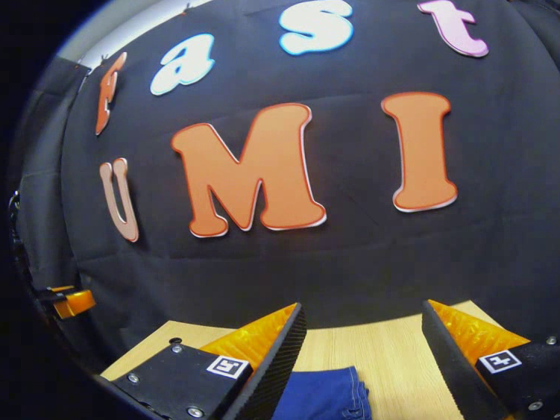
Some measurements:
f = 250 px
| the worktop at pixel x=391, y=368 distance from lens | 39.0 centimeters |
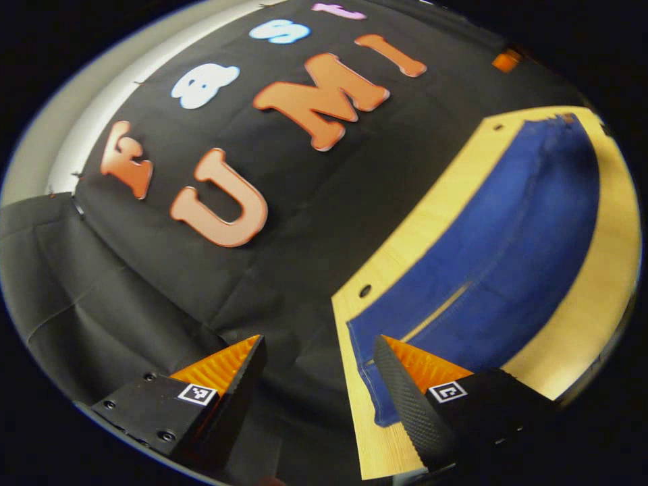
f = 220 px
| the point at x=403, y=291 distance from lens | 52.2 centimeters |
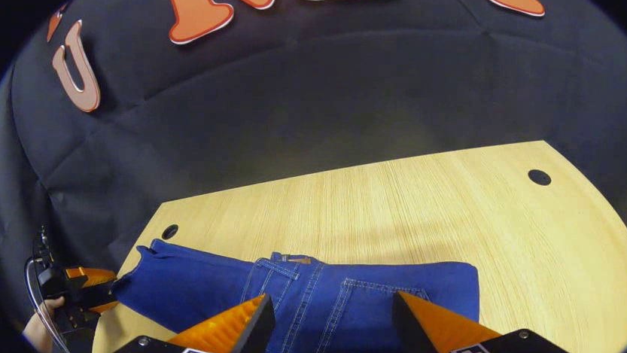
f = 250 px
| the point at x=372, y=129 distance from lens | 42.6 centimeters |
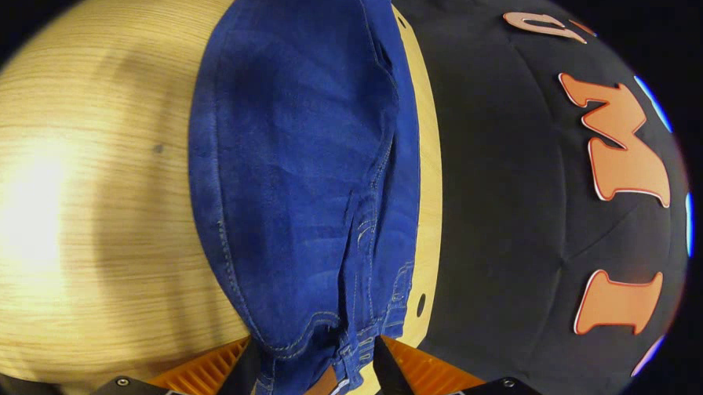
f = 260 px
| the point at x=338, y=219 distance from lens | 18.1 centimeters |
